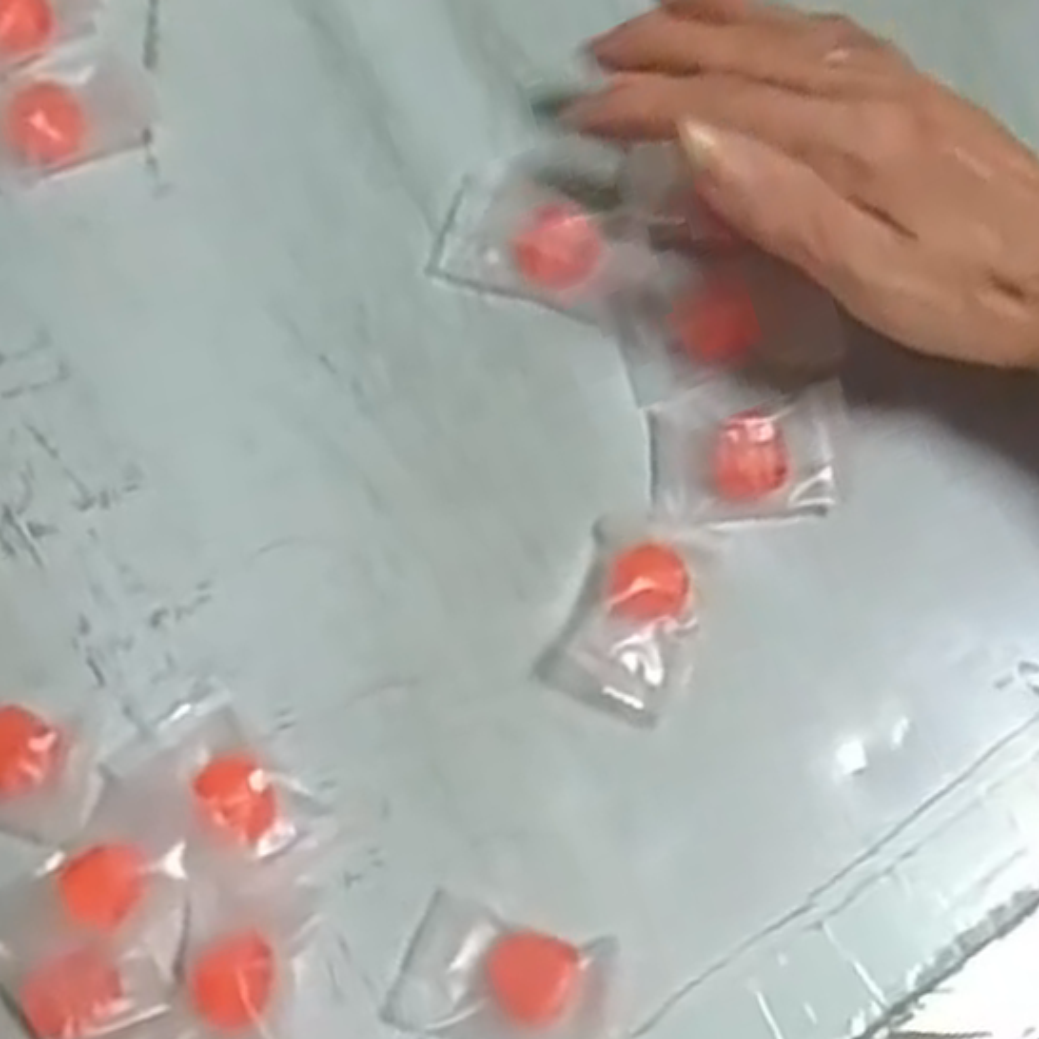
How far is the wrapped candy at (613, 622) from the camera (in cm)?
38.2
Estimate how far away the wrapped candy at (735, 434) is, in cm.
39.1
